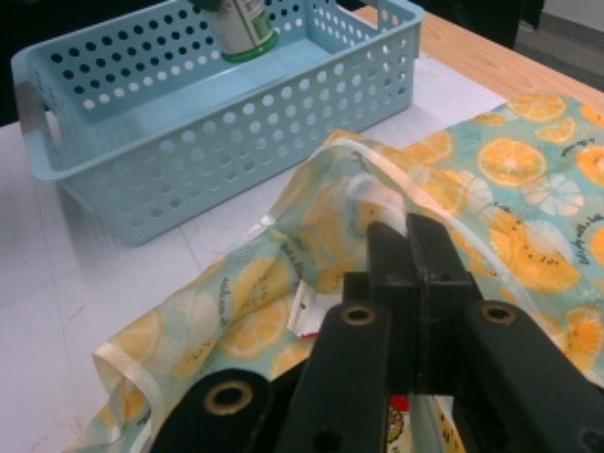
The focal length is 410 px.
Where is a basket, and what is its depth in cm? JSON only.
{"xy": [172, 127], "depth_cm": 26.0}
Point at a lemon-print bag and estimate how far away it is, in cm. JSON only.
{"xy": [603, 240], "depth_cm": 26.3}
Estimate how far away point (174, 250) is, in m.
0.300
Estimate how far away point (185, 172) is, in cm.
28.4
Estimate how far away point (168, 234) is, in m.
0.309
